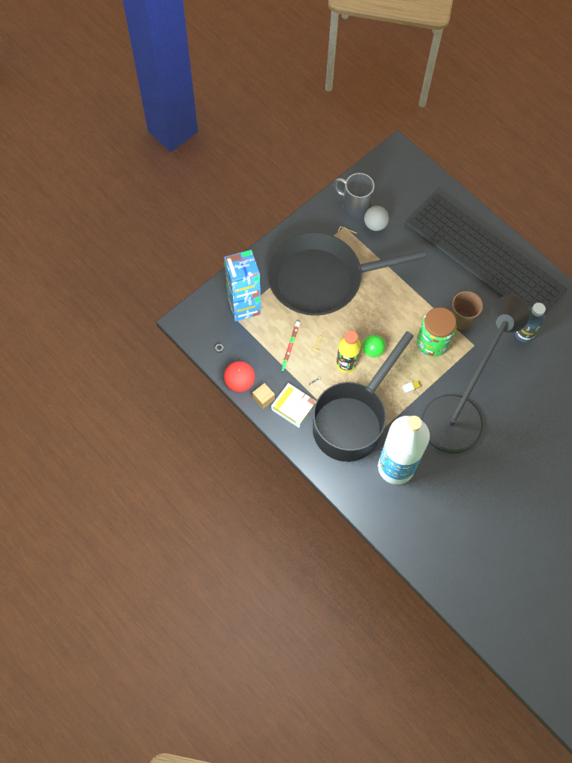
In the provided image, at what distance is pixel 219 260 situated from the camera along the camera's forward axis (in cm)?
357.5

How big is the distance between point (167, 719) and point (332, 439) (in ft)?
3.97

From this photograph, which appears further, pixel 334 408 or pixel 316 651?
pixel 316 651

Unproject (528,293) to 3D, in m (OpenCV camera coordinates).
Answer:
(0.619, -0.223, 2.460)

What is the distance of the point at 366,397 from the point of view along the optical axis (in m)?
2.32

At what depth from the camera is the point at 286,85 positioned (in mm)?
3882

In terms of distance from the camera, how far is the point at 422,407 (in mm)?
2354

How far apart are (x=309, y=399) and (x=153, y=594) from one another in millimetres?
1124

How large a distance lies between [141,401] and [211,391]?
243 millimetres

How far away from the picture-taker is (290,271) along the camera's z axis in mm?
2487

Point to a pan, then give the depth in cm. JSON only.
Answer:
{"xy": [321, 273], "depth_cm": 248.6}

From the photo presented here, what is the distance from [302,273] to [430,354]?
1.290ft

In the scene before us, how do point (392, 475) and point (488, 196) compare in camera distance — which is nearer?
point (392, 475)

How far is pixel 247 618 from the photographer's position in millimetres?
3085

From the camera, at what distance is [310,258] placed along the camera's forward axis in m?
2.50

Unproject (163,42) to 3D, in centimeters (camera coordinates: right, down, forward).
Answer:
(-41.0, -113.5, 322.4)

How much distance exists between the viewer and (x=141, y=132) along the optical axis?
3787 millimetres

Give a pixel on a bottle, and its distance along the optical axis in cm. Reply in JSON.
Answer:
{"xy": [532, 323], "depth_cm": 233.1}

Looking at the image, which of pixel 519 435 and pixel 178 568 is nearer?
pixel 519 435
